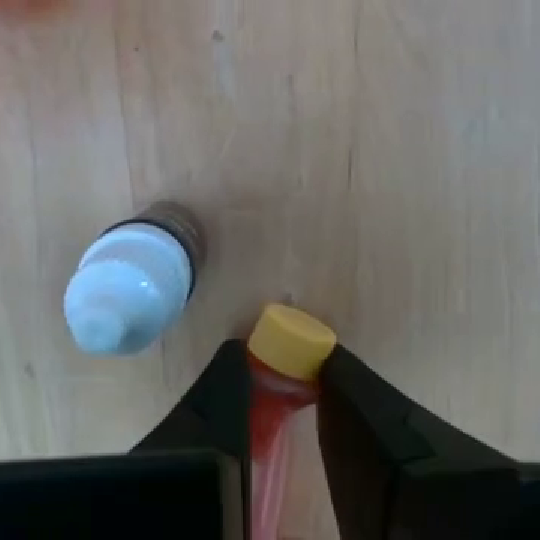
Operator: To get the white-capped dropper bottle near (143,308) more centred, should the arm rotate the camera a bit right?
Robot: no
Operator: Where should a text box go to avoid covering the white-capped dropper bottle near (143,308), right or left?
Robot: right
